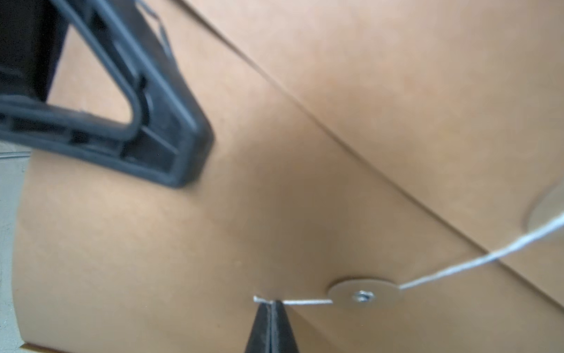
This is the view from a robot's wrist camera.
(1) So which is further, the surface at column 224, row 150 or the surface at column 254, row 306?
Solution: the surface at column 254, row 306
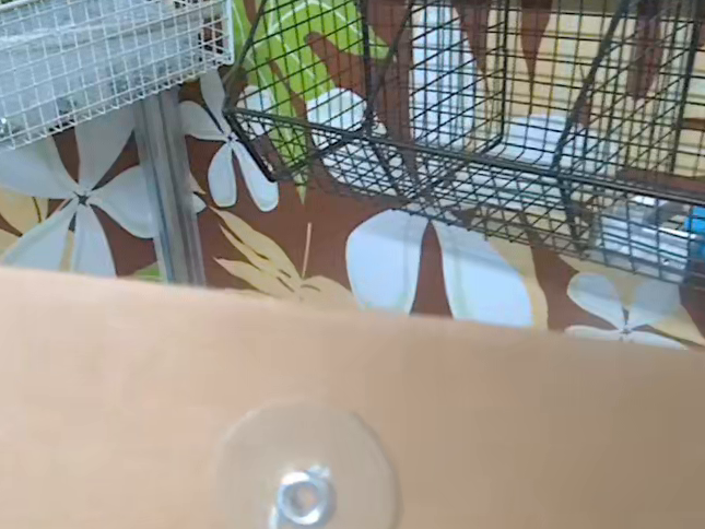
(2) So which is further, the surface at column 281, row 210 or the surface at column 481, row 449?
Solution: the surface at column 281, row 210
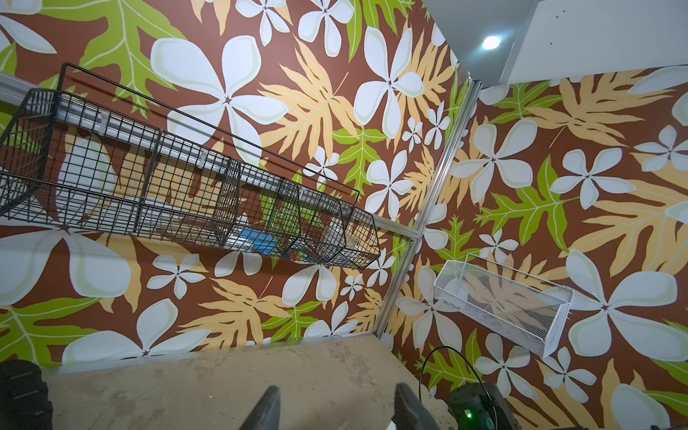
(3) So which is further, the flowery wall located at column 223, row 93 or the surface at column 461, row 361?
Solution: the surface at column 461, row 361
